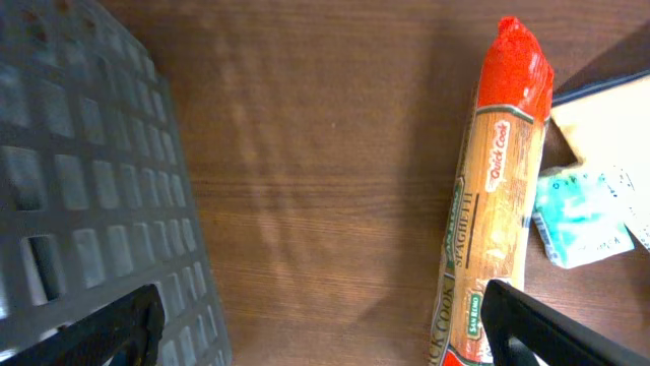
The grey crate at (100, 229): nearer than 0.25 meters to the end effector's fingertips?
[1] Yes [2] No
1
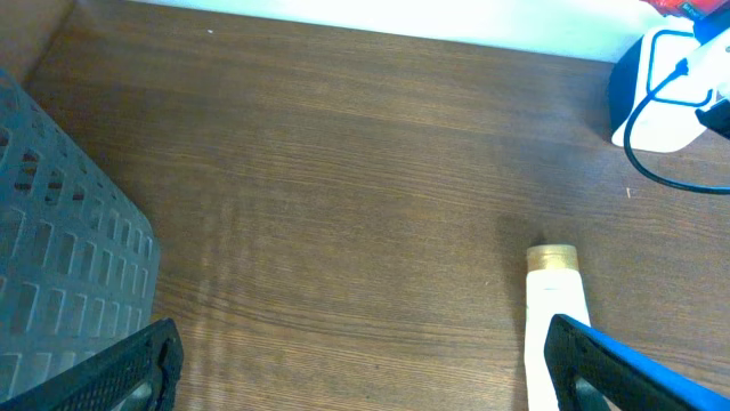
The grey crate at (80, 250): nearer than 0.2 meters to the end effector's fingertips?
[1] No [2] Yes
1
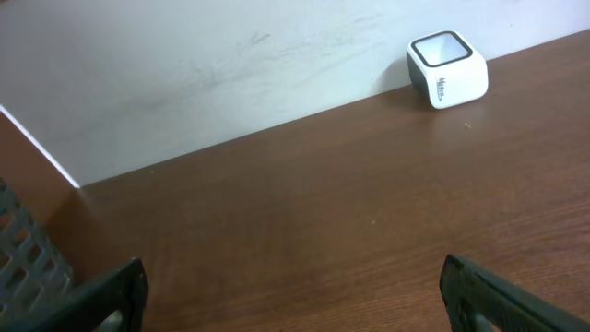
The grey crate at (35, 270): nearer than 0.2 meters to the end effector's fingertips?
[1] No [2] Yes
1
